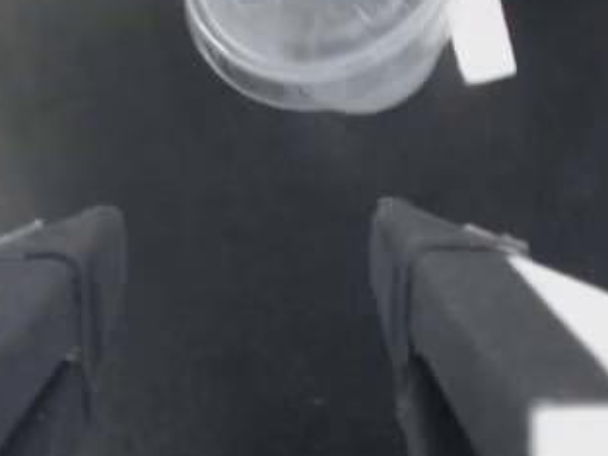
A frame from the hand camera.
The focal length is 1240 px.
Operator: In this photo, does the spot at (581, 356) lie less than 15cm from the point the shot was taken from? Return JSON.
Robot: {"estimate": true}
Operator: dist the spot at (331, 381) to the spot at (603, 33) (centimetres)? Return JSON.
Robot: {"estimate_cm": 7.2}
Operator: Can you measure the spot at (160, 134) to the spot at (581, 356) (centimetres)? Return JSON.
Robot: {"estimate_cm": 14.8}
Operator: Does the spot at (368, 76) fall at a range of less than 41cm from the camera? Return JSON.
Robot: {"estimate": true}
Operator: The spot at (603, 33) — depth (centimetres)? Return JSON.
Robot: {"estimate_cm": 20.5}
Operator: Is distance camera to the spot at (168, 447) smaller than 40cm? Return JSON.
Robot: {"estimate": true}
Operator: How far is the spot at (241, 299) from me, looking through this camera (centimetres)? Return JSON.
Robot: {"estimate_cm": 20.4}
